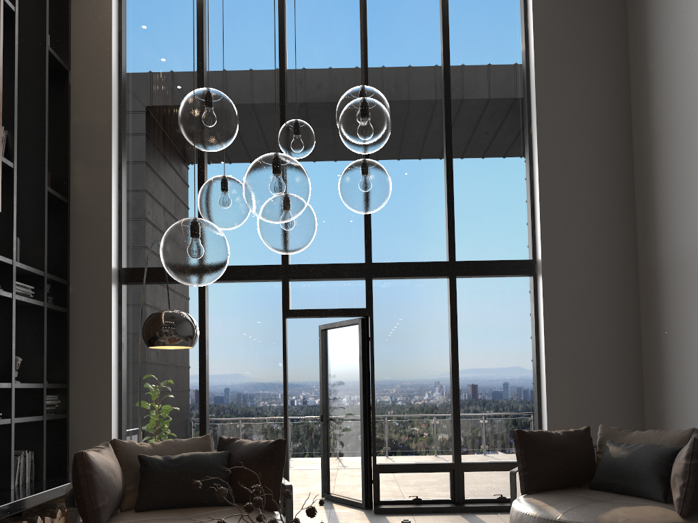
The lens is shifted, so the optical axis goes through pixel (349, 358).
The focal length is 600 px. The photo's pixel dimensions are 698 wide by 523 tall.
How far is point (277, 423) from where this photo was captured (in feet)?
20.1

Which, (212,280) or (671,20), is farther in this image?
(671,20)

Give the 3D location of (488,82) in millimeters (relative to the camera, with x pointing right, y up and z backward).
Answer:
(1472, 2916, -6302)

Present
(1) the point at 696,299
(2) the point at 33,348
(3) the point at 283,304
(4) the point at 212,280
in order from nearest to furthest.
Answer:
1. (4) the point at 212,280
2. (1) the point at 696,299
3. (2) the point at 33,348
4. (3) the point at 283,304

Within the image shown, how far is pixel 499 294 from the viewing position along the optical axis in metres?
6.19

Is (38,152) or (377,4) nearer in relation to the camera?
(38,152)

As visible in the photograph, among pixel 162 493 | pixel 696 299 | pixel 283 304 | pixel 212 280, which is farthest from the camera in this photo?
pixel 283 304

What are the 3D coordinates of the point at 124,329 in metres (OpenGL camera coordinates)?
(-2.32, 0.30, -6.15)

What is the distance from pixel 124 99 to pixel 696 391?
619 cm

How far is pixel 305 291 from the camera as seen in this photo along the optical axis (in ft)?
20.4

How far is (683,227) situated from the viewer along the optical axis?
5107 mm

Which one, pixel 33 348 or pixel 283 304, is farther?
pixel 283 304

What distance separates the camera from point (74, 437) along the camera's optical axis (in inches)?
231

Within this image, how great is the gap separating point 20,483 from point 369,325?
351 cm

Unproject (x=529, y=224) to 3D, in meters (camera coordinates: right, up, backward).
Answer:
(1.87, 1.39, -6.16)

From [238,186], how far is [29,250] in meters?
3.78

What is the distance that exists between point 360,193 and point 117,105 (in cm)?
477

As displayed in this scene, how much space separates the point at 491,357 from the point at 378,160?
238 centimetres

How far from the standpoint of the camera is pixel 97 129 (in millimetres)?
6029

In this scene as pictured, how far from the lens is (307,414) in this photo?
77.3ft

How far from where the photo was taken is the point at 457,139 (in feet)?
20.6

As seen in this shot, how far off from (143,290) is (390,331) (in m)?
2.49

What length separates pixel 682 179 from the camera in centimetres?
511
